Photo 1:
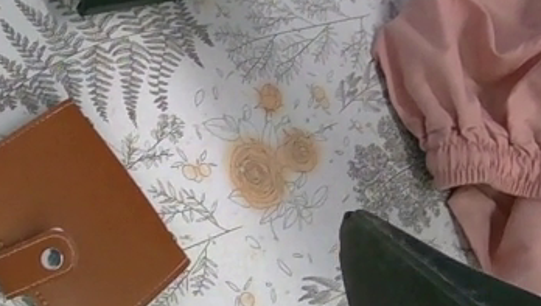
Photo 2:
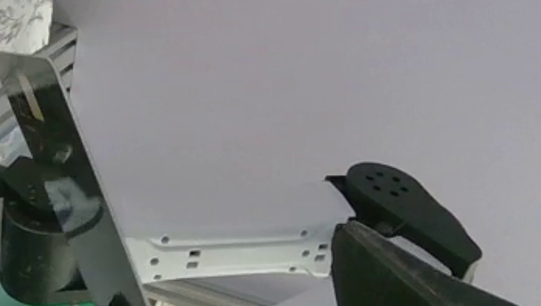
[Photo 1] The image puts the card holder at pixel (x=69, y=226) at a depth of 0.303 m.
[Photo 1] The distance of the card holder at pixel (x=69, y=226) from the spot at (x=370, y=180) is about 0.230 m.
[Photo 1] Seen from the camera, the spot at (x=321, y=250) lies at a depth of 0.418 m.
